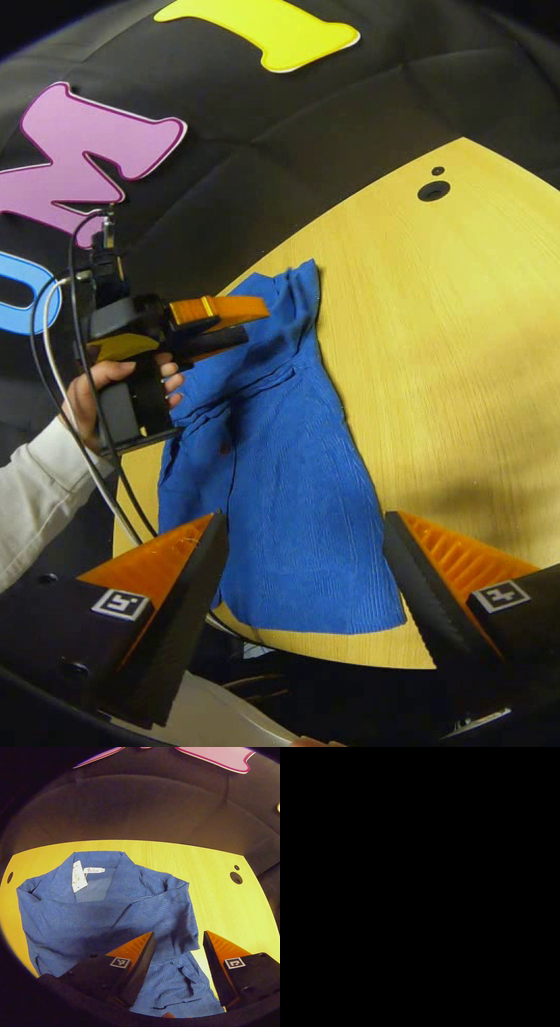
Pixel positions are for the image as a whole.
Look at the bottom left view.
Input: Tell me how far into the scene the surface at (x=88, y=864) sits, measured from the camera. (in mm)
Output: 230mm.
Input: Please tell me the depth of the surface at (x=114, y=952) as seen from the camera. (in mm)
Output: 99mm.
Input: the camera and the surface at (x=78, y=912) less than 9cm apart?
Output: No.
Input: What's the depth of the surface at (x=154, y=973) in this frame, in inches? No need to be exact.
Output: 6in.
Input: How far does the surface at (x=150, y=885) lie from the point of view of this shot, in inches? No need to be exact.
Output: 9in.
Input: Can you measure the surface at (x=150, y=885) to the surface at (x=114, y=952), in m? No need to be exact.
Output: 0.16m.
